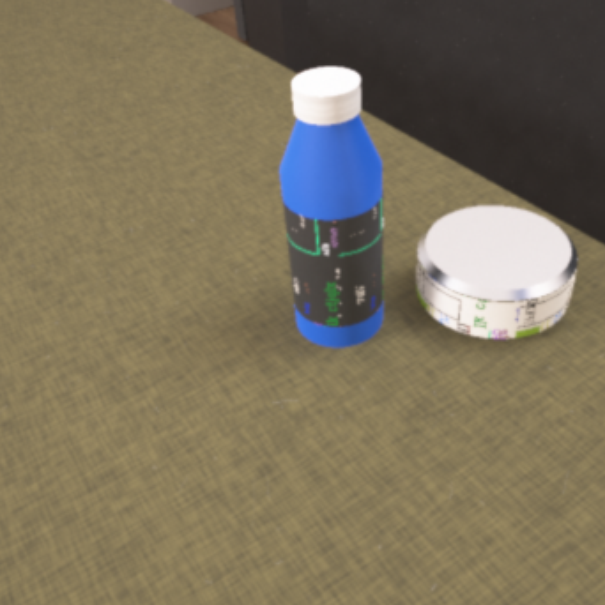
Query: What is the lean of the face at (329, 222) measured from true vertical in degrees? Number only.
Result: 1
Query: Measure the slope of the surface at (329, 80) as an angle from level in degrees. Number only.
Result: 0
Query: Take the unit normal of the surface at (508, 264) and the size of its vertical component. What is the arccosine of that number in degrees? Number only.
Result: 0
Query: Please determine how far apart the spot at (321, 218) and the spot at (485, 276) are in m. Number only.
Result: 0.10
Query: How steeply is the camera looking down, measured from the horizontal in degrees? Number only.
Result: 40
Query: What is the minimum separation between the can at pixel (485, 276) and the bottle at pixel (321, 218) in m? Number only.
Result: 0.02
